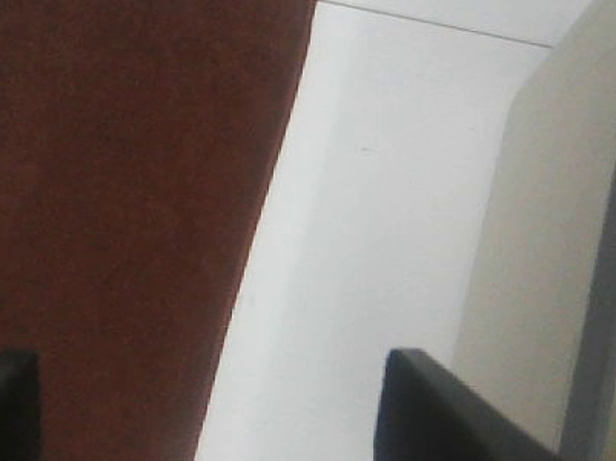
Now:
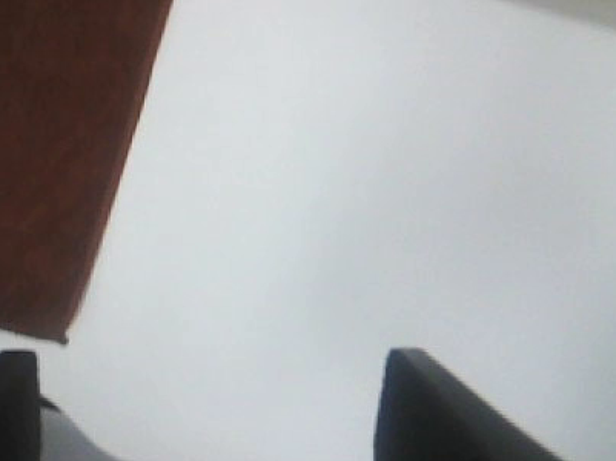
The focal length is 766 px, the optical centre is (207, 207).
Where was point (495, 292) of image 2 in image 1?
out of view
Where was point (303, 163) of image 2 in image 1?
out of view
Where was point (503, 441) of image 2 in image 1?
on the gripper
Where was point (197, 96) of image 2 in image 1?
out of view
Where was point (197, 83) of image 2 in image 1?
out of view
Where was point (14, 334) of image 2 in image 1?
out of view
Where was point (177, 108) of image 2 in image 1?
out of view
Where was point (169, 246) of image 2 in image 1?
out of view
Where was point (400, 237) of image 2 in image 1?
out of view
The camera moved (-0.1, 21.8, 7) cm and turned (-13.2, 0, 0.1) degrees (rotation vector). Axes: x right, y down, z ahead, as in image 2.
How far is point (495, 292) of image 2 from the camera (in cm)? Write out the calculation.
In image 1: out of view, so can't triangulate
Depth by eye ≈ 36.9 cm
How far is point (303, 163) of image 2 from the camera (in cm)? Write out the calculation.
In image 1: out of view, so can't triangulate
Depth by eye ≈ 36.8 cm
